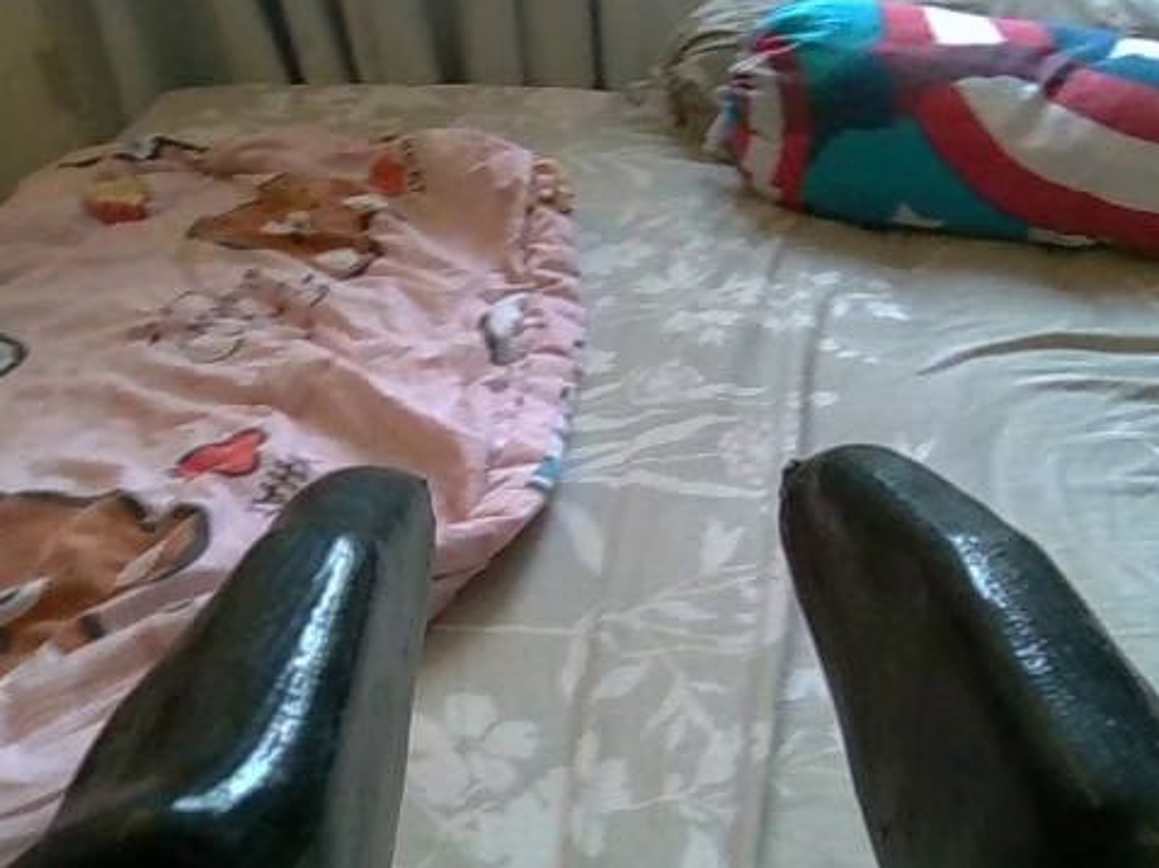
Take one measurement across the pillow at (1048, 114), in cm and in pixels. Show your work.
Real size ≈ 20.1 cm
Endpoints: (1046, 240), (1050, 24)
Apparent size = √((1050 - 1046)² + (240 - 24)²) = 216 px
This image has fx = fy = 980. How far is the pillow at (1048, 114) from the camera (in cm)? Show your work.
Distance = focal length · real size / apparent size = 980 · 20.1 / 216 = 91.2 cm
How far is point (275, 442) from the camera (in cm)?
65.5
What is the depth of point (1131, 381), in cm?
75.6
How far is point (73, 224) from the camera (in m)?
0.93
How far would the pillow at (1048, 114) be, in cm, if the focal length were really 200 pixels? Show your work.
Distance = focal length · real size / apparent size = 200 · 20.1 / 216 = 18.6 cm
